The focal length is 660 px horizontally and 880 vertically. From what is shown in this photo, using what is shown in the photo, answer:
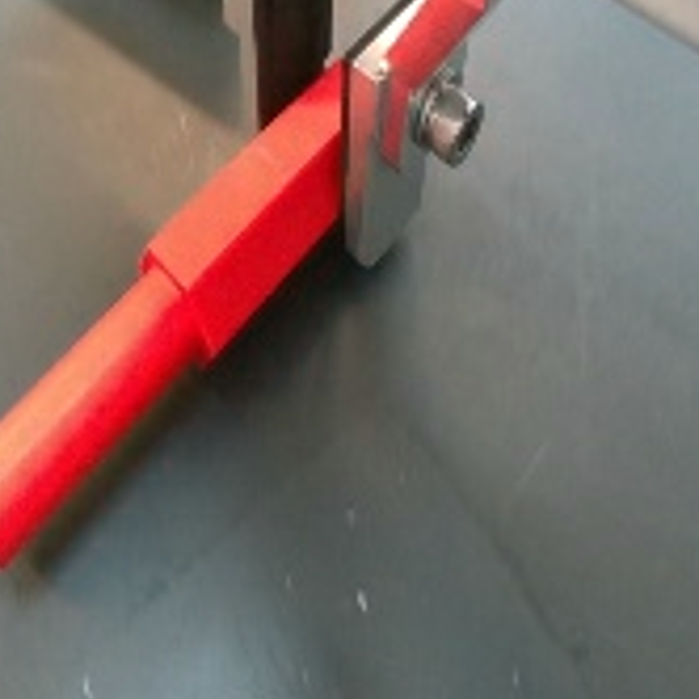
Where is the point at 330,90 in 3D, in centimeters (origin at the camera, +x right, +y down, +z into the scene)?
(-0.4, -4.3, 14.2)

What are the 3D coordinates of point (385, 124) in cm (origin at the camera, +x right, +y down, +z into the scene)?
(0.7, -3.3, 12.8)

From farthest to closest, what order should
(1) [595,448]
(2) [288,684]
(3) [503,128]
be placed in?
(3) [503,128] > (1) [595,448] > (2) [288,684]

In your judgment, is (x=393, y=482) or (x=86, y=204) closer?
(x=393, y=482)

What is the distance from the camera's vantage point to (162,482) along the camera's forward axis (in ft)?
0.409

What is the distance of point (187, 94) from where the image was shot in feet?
0.555

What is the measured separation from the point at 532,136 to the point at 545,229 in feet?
0.077

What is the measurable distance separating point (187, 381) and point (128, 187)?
0.045m

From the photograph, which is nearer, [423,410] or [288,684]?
[288,684]

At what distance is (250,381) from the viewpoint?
135mm

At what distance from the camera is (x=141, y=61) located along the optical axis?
174 mm

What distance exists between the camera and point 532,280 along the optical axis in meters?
0.150

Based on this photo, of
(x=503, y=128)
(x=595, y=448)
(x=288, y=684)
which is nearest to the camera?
(x=288, y=684)

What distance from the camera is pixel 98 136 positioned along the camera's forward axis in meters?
0.161

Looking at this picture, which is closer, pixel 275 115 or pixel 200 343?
pixel 200 343

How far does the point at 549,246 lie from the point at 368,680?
85 mm

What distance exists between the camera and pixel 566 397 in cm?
13.8

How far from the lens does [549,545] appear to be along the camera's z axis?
0.410ft

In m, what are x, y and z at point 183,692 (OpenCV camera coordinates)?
(-0.028, 0.043, 0.110)

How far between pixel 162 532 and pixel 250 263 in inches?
1.67

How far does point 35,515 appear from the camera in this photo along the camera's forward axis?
113mm

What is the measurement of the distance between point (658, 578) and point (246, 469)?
0.077 metres

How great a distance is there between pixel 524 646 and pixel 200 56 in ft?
0.443
